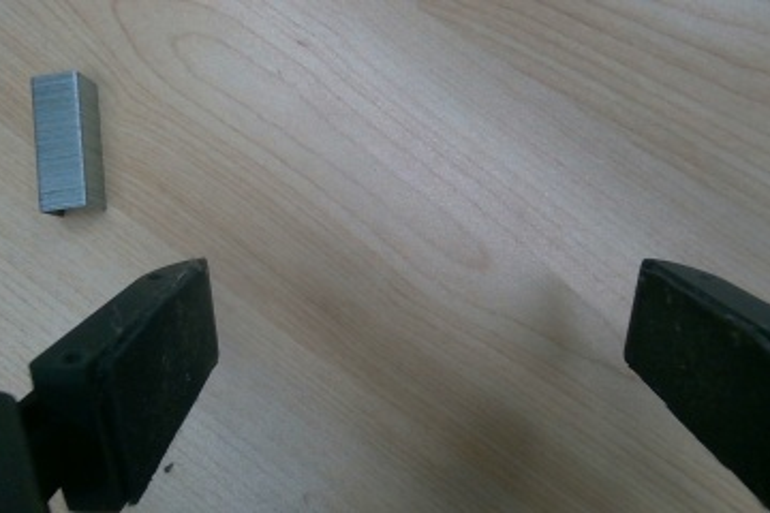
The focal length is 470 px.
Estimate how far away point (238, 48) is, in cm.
12.6
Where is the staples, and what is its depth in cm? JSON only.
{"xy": [67, 140], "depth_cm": 11.8}
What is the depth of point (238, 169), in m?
0.123
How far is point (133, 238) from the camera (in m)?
0.122
